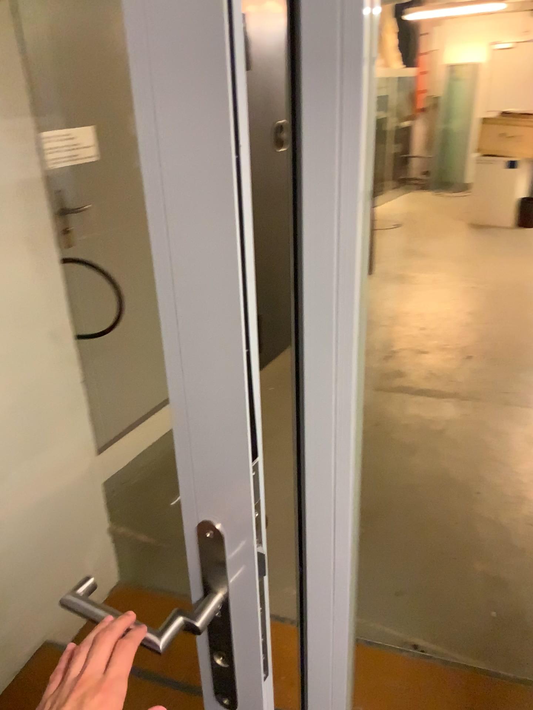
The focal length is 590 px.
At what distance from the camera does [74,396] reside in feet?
6.27

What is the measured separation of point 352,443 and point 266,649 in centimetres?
26

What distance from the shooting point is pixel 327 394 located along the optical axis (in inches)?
25.8

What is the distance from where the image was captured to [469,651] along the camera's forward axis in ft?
6.75

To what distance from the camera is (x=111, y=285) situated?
2633 millimetres

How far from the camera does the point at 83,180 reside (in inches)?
96.8

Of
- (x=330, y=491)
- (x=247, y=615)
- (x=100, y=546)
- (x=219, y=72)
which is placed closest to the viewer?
(x=219, y=72)

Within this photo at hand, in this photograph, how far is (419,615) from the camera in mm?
2213

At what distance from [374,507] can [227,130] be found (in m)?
2.46

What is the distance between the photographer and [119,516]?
112 inches

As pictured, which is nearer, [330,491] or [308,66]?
[308,66]

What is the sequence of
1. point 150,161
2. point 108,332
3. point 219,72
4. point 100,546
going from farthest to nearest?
1. point 108,332
2. point 100,546
3. point 150,161
4. point 219,72

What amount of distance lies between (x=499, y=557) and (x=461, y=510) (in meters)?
0.27

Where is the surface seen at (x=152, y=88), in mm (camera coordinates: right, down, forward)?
(-87, -200, 458)

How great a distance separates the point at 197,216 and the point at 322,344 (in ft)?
0.73

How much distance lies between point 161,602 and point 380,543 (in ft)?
3.19

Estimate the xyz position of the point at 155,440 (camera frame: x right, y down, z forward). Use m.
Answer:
(-0.57, 0.49, 3.08)

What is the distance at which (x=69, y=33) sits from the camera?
2195 millimetres

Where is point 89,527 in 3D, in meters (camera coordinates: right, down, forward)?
(-0.62, 0.63, 2.08)

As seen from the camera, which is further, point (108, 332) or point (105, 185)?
point (108, 332)

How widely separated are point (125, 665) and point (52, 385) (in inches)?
53.6

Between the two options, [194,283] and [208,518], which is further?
[208,518]

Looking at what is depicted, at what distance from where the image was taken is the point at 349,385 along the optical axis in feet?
2.14
